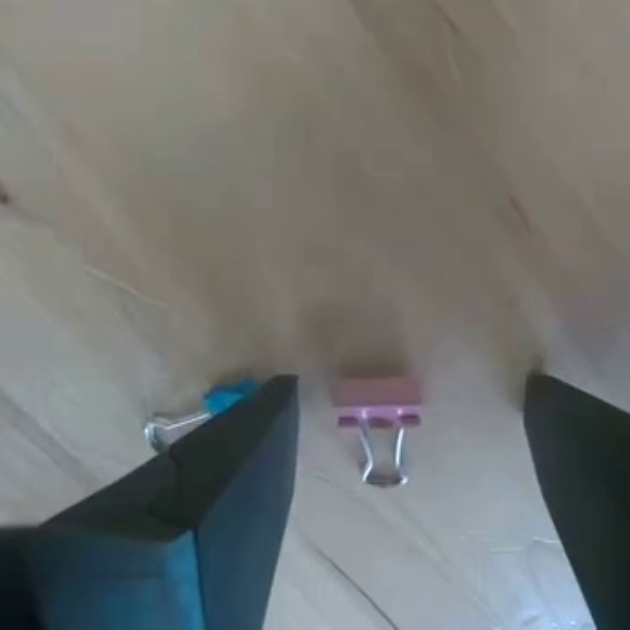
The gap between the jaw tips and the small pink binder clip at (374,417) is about 0.012 meters.
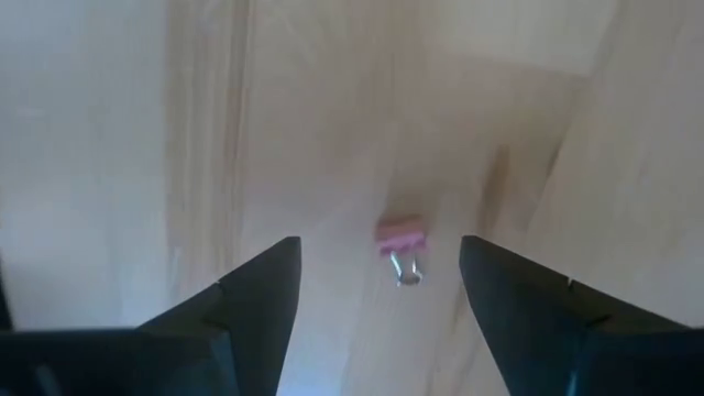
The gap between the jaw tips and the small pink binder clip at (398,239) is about 0.008 meters.
